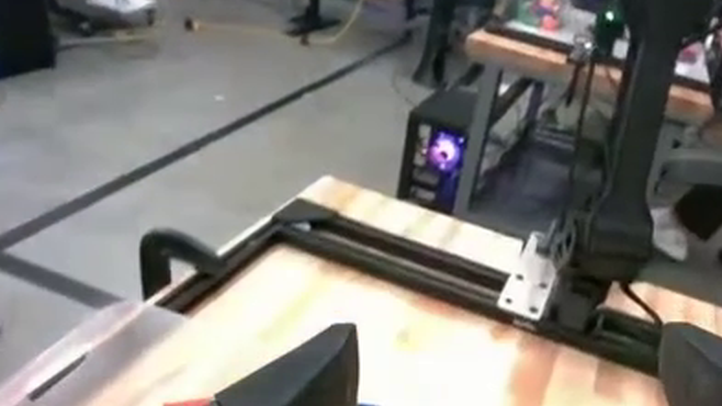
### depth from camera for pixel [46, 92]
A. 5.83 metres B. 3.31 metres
B

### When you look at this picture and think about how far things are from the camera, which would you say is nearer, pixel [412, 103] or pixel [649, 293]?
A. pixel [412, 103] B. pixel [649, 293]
B

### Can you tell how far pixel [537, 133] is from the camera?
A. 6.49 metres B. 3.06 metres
B

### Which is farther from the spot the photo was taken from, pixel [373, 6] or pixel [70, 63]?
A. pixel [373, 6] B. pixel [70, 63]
A

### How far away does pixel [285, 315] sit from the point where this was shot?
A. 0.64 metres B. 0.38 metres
A

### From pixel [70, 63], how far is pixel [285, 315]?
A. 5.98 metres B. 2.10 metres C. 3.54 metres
C

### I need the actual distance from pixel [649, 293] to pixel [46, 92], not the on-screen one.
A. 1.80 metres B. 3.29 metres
B

